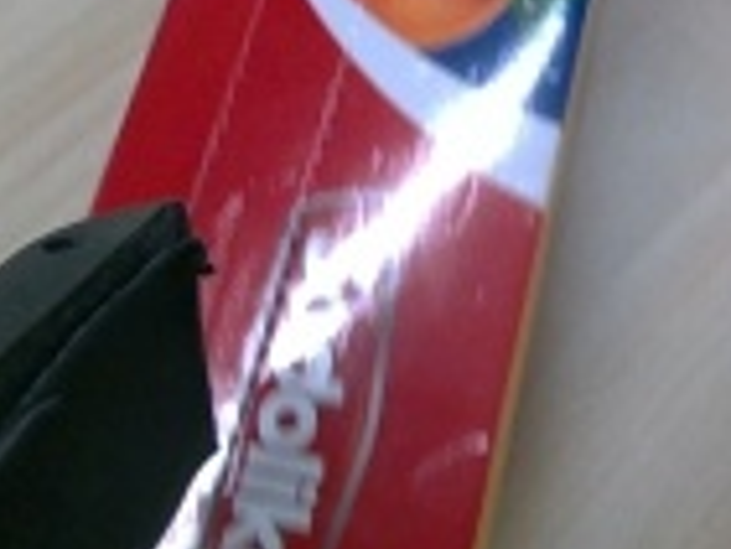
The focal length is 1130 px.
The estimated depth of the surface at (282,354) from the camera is 0.131 m.
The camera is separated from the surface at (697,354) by 0.176 m.
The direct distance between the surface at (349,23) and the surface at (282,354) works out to 0.041 m.
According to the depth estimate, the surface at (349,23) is 0.139 m from the camera.
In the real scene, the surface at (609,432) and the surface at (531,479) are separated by 0.014 m, point to point.
